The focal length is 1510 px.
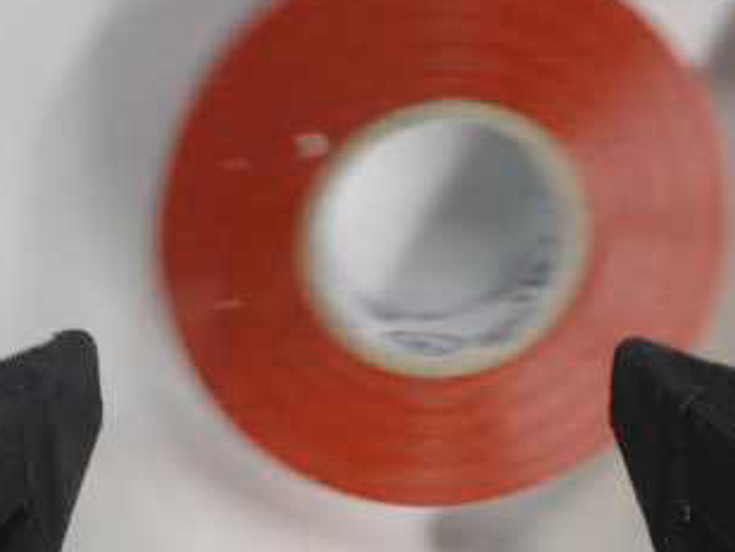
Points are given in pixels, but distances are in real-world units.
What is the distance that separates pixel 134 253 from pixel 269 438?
33 millimetres

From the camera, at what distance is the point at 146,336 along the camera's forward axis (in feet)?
0.69

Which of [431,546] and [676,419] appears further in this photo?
[431,546]

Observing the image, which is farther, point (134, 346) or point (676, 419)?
point (134, 346)

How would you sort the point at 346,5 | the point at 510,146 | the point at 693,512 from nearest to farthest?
1. the point at 693,512
2. the point at 346,5
3. the point at 510,146

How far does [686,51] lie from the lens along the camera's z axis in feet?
0.68

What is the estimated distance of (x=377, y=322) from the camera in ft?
0.69

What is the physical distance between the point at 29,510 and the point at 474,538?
0.293ft

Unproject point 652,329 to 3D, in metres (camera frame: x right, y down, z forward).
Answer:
(0.038, 0.007, 0.200)

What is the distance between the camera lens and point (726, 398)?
0.14m

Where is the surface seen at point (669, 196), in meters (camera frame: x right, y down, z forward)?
(0.039, -0.010, 0.197)

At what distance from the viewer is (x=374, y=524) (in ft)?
0.72

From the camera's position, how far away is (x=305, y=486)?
0.711ft

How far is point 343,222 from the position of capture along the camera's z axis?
20.8 centimetres

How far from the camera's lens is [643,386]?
0.15 metres

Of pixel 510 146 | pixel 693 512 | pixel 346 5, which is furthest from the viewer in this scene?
pixel 510 146

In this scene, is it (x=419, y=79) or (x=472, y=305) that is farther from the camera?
(x=472, y=305)

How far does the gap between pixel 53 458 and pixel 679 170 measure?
0.292ft

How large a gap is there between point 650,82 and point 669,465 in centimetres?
6.5

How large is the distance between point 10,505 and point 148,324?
2.73 inches

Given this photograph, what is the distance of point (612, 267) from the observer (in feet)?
0.65

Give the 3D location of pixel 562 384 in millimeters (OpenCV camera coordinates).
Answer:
(26, 14, 202)

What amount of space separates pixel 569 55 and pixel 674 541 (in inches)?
2.77
